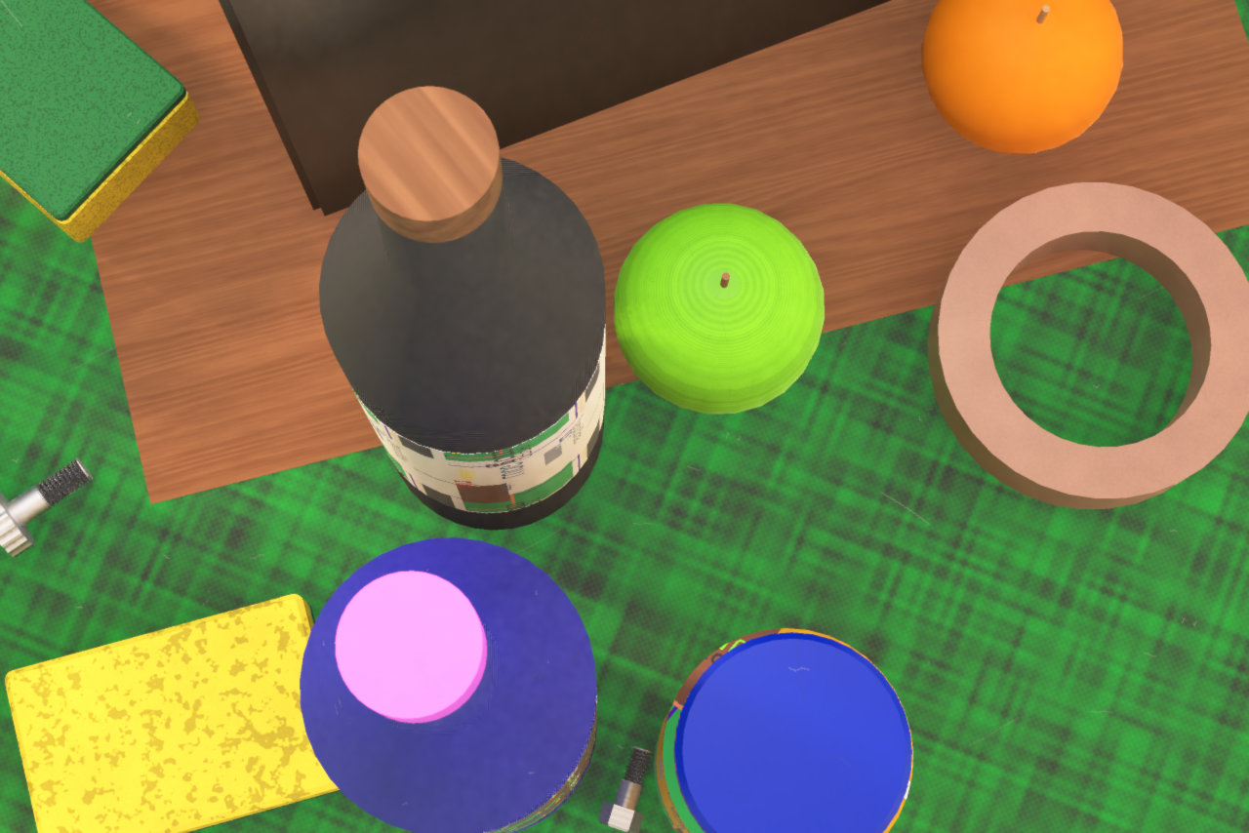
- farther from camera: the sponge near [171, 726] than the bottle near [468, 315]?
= yes
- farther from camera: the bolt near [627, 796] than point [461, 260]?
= yes
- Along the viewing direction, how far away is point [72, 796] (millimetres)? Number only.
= 703
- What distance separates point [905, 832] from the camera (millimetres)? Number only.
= 728
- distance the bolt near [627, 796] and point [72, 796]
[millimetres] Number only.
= 182
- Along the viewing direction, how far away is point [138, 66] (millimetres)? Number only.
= 743
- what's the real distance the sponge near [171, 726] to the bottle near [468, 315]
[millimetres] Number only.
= 249
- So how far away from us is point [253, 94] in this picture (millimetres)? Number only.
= 776
